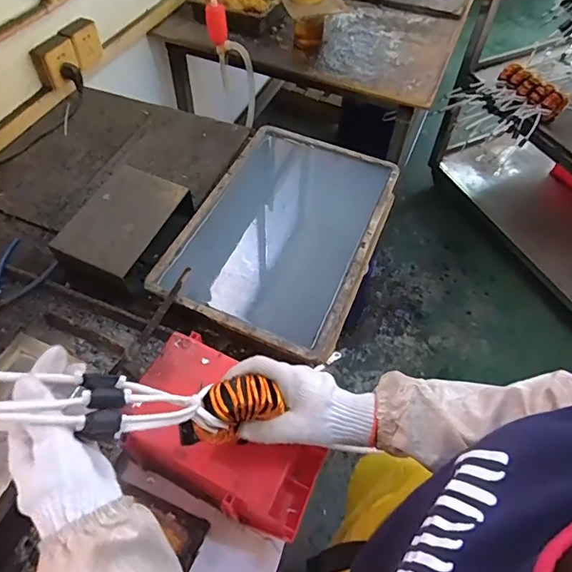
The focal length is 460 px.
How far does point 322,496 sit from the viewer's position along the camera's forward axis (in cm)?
132.7

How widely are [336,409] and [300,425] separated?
1.54 inches

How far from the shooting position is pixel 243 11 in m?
1.230

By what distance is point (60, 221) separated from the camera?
0.872 metres

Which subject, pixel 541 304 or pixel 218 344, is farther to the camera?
pixel 541 304

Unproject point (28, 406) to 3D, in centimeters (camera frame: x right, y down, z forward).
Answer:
(-19.7, 9.1, 36.2)

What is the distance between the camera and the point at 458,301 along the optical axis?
1696mm

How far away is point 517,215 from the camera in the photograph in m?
1.783

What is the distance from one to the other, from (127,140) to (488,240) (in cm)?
139.3

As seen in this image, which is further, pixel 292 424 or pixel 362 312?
pixel 362 312

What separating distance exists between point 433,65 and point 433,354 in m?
0.913

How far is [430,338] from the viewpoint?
5.349 feet

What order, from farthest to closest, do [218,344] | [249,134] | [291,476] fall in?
[249,134]
[218,344]
[291,476]

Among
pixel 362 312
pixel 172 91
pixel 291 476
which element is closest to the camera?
pixel 291 476

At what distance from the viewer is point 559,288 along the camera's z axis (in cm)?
163.8

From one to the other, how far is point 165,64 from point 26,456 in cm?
126.5

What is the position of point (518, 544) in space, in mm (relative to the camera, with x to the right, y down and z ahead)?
(116, 128, 247)

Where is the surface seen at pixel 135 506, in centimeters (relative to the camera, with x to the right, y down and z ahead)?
(-11.8, 17.0, 37.7)

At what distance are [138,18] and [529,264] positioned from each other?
1.543m

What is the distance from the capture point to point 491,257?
176.6 cm

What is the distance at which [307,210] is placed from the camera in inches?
31.98

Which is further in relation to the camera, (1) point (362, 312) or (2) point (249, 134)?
(1) point (362, 312)

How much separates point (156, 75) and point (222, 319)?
0.994 m
